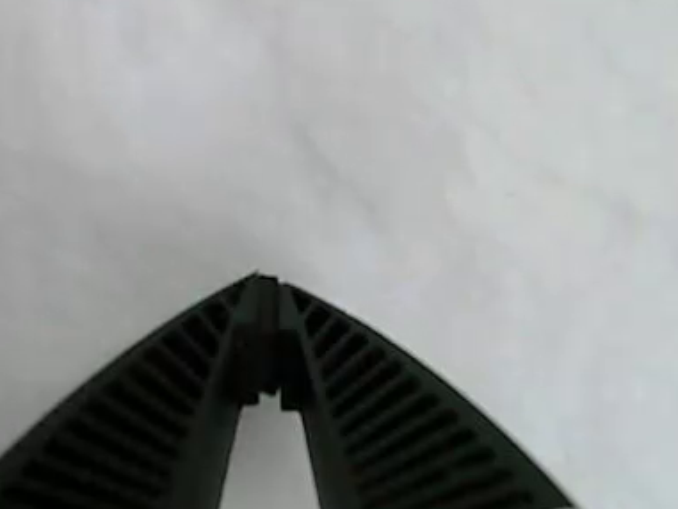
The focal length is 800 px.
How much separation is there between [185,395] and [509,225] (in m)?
0.05

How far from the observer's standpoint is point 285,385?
118 millimetres

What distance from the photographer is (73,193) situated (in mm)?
128

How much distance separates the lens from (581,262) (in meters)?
0.12

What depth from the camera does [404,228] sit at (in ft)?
0.41

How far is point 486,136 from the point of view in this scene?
12.0 cm

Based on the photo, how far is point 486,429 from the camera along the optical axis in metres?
0.10

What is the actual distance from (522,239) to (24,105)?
8.1 cm

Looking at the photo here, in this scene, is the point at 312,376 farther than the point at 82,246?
No

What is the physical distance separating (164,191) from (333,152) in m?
0.03

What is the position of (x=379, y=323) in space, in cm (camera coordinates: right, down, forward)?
(0.6, 1.1, 12.7)

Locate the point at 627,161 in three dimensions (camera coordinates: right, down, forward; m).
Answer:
(0.042, -0.014, 0.119)

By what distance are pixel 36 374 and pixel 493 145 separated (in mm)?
83

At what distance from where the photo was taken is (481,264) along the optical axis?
124 mm

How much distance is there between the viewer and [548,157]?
4.73 inches

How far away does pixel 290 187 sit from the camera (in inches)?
4.90

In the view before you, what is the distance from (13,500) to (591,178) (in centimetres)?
8.7

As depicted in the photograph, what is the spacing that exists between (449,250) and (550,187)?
0.058 ft

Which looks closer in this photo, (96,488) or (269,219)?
(96,488)

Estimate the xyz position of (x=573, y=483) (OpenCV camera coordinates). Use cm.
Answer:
(3.6, 3.5, 12.9)

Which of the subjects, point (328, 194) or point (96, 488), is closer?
point (96, 488)
